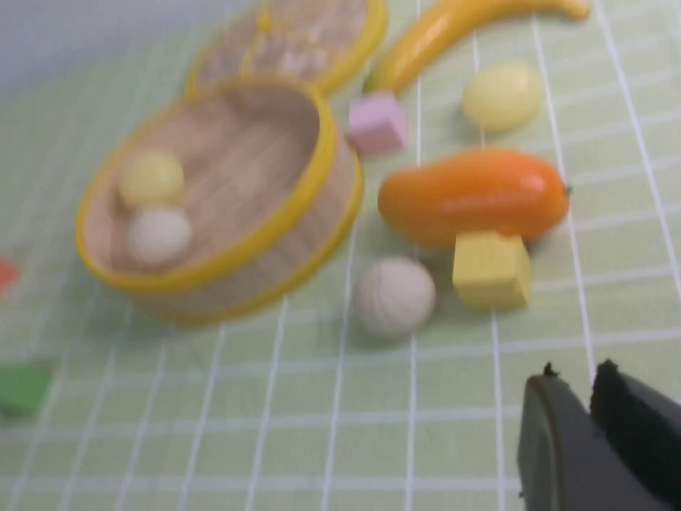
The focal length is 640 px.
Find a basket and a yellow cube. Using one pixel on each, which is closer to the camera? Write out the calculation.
Basket: at (259, 183), depth: about 56.3 cm
Yellow cube: at (492, 267), depth: about 38.4 cm
Compare the depths: 38.4 < 56.3
Answer: yellow cube
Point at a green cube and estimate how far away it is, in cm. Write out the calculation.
Position in the image: (25, 391)
Opposite edges: (6, 413), (21, 363)
Span in the image = sqrt((21 - 6)^2 + (413 - 363)^2) = 52 px
Physical span: about 4.3 cm
Distance = focal length * physical span / span in the image = 640 * 4.3 / 52 = 52.9 cm
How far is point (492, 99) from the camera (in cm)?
48.9
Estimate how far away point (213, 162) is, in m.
0.59
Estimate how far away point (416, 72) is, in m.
0.57
